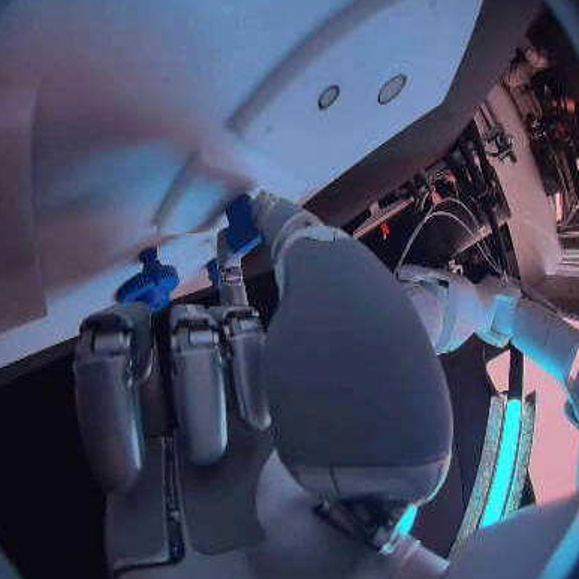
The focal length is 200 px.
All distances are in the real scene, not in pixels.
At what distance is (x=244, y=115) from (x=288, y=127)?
0.026m

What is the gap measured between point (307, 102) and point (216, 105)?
0.138 feet

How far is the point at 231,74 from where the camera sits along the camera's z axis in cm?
5.4

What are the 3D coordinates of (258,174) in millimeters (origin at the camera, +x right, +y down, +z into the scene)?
(-19, -57, 115)

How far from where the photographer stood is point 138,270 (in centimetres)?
13.0

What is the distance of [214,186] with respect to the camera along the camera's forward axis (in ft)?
0.325

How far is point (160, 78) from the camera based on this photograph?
4.0 centimetres

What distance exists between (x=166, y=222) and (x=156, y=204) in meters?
0.011

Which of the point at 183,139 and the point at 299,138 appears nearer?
the point at 183,139

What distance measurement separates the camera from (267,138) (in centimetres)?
8.8

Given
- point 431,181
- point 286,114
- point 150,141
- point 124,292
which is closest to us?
point 150,141

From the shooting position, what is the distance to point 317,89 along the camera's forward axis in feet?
0.239

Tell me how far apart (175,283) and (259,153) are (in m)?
0.127

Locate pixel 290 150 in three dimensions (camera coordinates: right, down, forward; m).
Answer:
(0.002, -0.067, 0.110)

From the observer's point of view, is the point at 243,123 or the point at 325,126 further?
the point at 325,126

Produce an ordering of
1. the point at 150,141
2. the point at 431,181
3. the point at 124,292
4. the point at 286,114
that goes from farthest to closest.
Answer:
the point at 431,181
the point at 124,292
the point at 286,114
the point at 150,141

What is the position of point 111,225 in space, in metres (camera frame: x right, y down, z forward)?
(-0.089, -0.026, 0.074)

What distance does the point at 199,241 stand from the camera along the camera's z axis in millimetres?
160

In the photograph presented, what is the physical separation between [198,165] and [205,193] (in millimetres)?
20

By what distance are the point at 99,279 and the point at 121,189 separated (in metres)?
0.077

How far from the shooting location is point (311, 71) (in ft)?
0.204

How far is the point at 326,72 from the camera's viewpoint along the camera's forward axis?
66mm
